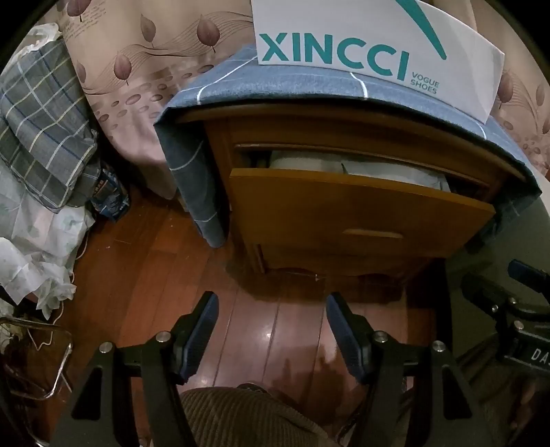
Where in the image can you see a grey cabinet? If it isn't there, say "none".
none
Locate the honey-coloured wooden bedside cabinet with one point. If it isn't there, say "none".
<343, 133>
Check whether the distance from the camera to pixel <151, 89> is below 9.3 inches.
No
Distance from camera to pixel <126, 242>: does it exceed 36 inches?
No
